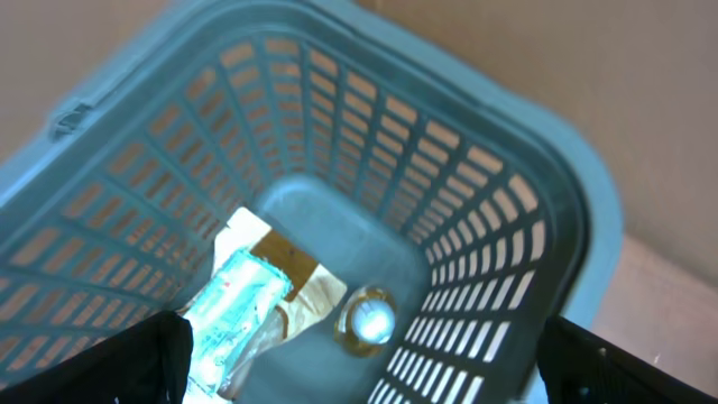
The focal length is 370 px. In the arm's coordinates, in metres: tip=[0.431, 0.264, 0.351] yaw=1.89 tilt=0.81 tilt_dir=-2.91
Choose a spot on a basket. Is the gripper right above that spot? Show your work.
Basket: at (275, 107)
Spot straight below the gripper: (329, 333)
Error right in the image ≈ -0.060 m
Error up in the image ≈ 0.195 m
Image right, in the arm's axes = (cos(yaw), sin(yaw)) = (cos(1.89), sin(1.89)) = (-0.314, 0.949)
Image up, in the arm's axes = (-sin(yaw), cos(yaw)) = (-0.949, -0.314)
Move = error right × image right + error up × image up = -0.060 × (-0.314, 0.949) + 0.195 × (-0.949, -0.314) = (-0.166, -0.118) m
Target = tip + move = (0.431, 0.264) + (-0.166, -0.118) = (0.265, 0.146) m
Length of the move = √((-0.166)² + (-0.118)²) = 0.204 m
Lined up (within 0.02 m)? 0.204 ≥ 0.02, so no
